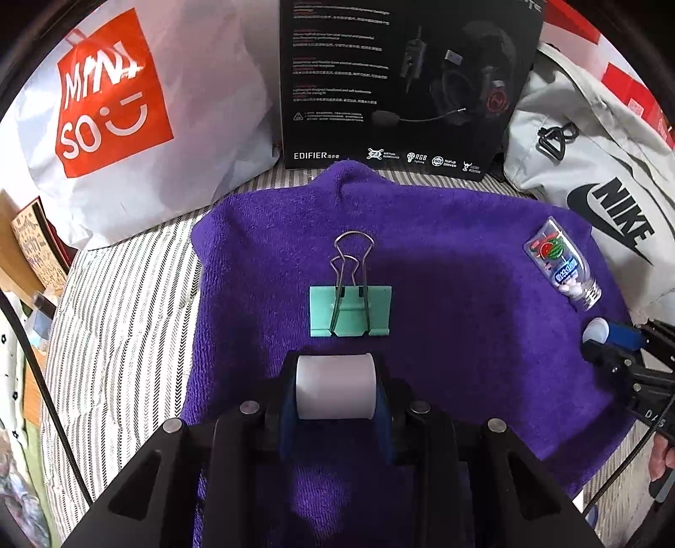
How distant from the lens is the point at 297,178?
207 mm

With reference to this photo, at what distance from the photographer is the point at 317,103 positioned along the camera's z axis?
0.158 m

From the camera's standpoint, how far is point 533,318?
0.145m

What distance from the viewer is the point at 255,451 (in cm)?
6.1

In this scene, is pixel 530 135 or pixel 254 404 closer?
pixel 254 404

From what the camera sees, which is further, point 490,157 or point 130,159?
point 490,157

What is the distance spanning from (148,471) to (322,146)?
23.2 cm

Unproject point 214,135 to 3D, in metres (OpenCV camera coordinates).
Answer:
(-0.077, -0.102, 0.132)

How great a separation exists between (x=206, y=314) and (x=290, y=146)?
158mm

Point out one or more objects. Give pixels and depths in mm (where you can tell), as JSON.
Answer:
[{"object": "green binder clip", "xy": [350, 310], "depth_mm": 127}, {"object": "white Miniso bag", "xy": [127, 118]}, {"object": "white cylinder", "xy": [336, 392], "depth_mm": 95}, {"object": "purple towel", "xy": [443, 304], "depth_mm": 147}, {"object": "black headset box", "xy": [401, 80], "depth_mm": 141}]

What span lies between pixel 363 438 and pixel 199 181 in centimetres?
18.9

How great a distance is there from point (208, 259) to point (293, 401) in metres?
0.081

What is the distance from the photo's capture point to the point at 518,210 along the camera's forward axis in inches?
6.39

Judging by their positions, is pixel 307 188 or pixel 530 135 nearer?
pixel 307 188

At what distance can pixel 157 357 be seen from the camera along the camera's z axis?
127 millimetres

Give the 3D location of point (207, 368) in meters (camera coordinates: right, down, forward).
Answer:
(-0.051, 0.031, 0.094)

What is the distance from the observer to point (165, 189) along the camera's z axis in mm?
137

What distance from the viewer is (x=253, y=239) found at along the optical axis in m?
0.140
